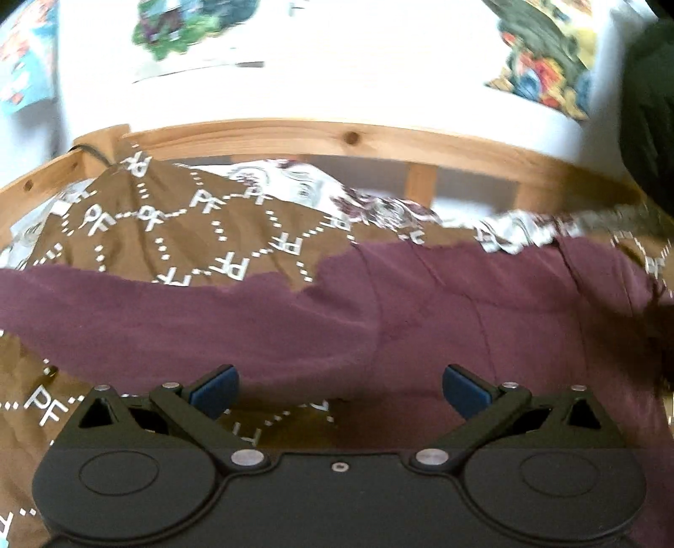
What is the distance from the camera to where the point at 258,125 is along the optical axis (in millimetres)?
393

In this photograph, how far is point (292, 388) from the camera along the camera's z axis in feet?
0.733

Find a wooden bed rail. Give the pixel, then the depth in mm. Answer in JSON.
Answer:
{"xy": [337, 139], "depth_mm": 406}

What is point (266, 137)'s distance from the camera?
40.2cm

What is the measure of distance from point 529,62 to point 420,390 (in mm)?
549

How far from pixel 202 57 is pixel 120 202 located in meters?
0.319

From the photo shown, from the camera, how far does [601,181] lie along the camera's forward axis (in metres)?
0.407

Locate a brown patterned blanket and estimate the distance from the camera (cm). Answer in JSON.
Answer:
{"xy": [177, 228], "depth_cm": 27.9}

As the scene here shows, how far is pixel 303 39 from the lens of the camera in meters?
0.366

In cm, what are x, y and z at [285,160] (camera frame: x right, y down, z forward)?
(-7.9, -18.5, 41.6)

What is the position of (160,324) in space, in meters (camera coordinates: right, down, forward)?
(-0.144, 0.026, 0.222)

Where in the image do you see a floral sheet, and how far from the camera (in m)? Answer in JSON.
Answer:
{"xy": [379, 211], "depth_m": 0.435}

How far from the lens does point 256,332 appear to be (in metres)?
0.250

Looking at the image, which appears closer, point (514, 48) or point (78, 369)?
point (78, 369)

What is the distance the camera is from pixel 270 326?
25.5 cm

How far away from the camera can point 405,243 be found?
0.376 meters

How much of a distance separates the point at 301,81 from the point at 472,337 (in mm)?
431

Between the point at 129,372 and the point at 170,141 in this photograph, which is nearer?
the point at 129,372

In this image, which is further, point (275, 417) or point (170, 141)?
point (170, 141)

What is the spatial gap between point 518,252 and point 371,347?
227 mm
